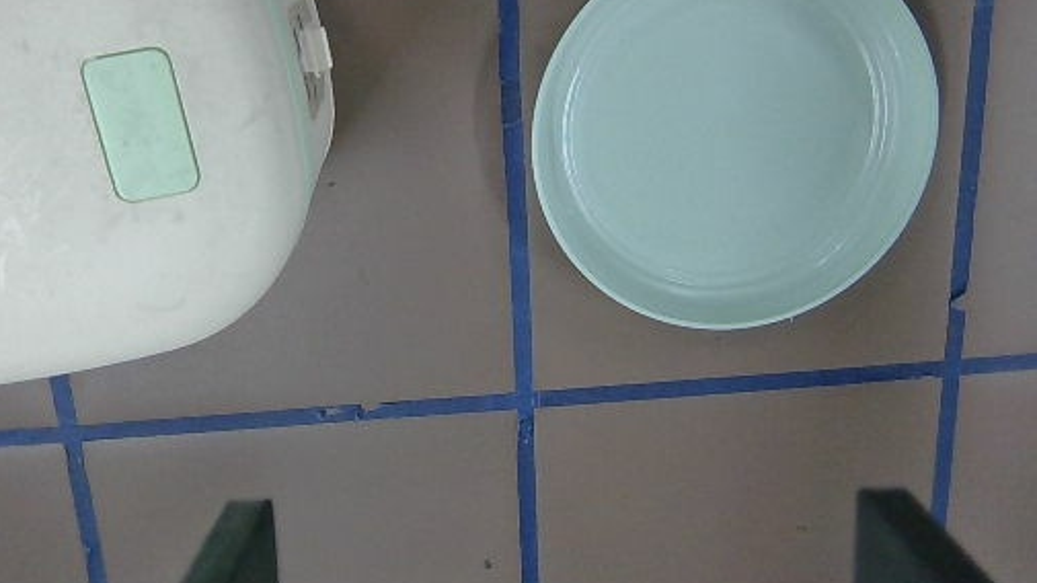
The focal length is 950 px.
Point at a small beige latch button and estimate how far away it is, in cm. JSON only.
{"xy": [313, 42], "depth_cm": 36.8}
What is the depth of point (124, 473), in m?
0.52
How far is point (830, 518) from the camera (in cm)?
54.9
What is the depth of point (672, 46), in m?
0.46
